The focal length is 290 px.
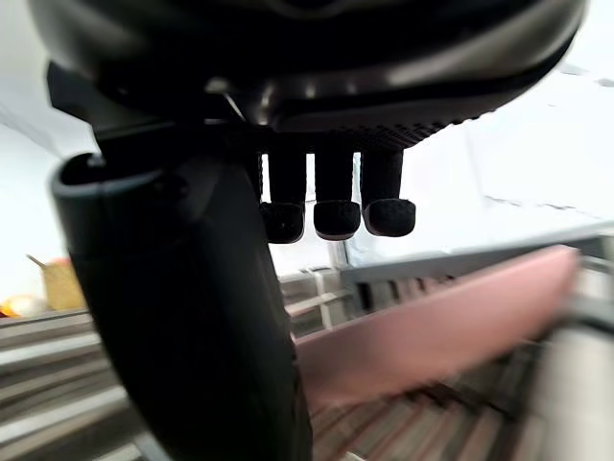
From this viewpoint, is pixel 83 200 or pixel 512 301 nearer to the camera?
pixel 83 200

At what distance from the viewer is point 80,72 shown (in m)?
0.045

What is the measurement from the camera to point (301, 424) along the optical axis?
7.8 centimetres

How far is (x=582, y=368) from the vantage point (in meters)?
0.117

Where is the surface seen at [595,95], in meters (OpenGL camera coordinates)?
(0.291, 0.145, -0.292)

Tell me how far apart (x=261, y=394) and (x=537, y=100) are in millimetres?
417

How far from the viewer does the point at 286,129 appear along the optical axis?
0.061m

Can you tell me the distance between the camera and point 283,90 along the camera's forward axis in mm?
50

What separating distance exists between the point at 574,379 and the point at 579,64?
1.152 ft

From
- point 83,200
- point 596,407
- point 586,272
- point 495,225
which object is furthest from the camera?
point 495,225

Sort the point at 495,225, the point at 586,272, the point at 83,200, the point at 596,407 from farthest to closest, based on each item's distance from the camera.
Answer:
the point at 495,225 > the point at 586,272 > the point at 596,407 > the point at 83,200

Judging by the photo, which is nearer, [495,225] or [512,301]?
[512,301]

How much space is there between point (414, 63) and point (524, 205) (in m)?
0.364

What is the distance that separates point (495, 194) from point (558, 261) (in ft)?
0.825

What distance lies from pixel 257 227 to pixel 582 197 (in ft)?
1.238

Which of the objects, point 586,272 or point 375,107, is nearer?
point 375,107

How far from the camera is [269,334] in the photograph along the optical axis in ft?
0.201

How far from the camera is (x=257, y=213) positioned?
6.5 centimetres

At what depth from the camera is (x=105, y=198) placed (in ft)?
0.142

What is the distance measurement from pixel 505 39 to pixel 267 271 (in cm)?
5.8

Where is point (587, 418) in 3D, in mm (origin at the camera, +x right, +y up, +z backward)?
(97, -64, -100)

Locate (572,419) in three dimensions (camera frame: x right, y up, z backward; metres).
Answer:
(0.095, -0.067, -0.104)

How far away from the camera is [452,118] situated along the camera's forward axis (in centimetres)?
6.2
